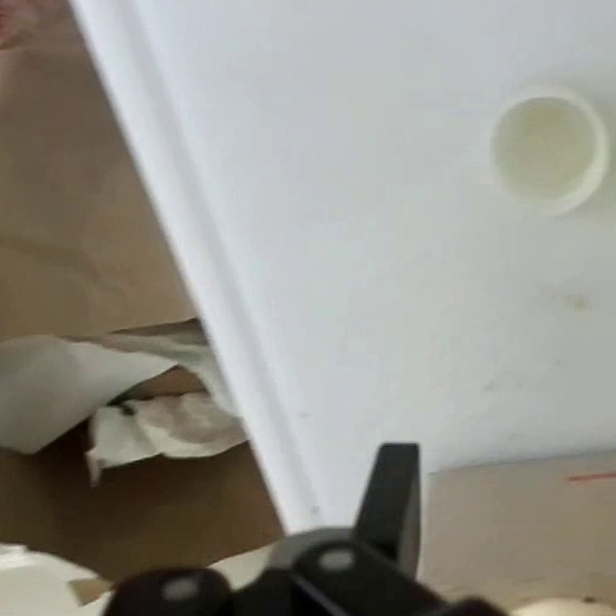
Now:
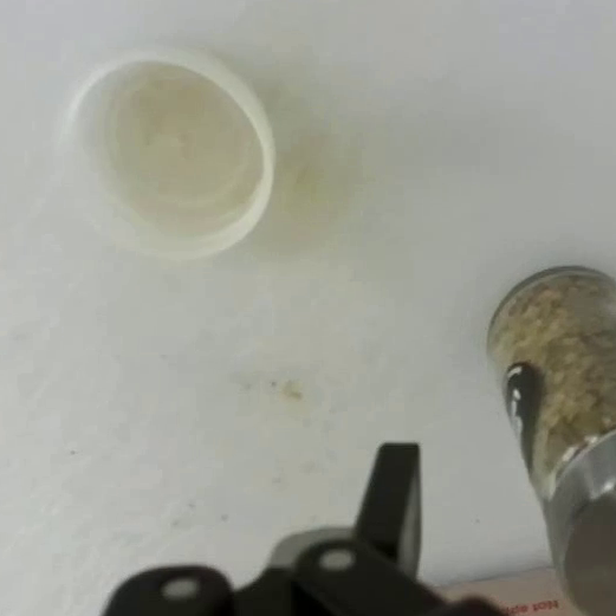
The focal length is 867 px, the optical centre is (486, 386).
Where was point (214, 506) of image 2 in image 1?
[517, 375]
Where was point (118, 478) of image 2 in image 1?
[461, 351]
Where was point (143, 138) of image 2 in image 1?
[522, 138]
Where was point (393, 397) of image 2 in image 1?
out of view
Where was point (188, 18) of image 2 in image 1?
[559, 64]
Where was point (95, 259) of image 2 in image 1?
[475, 210]
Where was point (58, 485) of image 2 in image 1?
[423, 354]
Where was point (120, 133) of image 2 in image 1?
[508, 134]
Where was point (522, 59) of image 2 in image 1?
out of view
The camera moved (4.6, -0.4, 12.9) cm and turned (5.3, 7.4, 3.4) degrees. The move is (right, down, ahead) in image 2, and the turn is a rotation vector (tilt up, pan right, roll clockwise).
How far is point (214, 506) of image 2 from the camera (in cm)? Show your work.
Same point in image 1: (517, 375)
Lens distortion: small
Corrected for the turn = (517, 375) rotated by (-5.3, -7.4, -3.4) degrees = (406, 457)
Disparity in x = 406 - 214 = 192 px
Pixels from centre = 406 - 486 = -80 px
Depth = (focal length * move right - pixels from centre * move ahead) / disparity = (867 * 4.6 - (-80) * 12.9) / 192 = (3988.2 - (-1032)) / 192 = 5020.2 / 192 = 26.1 cm
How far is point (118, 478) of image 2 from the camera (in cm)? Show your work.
Same point in image 1: (461, 351)
Lens distortion: small
Corrected for the turn = (461, 351) rotated by (-5.3, -7.4, -3.4) degrees = (348, 436)
Disparity in x = 348 - 118 = 230 px
Pixels from centre = 348 - 486 = -138 px
Depth = (focal length * move right - pixels from centre * move ahead) / disparity = (867 * 4.6 - (-138) * 12.9) / 230 = (3988.2 - (-1780.2)) / 230 = 5768.4 / 230 = 25.1 cm
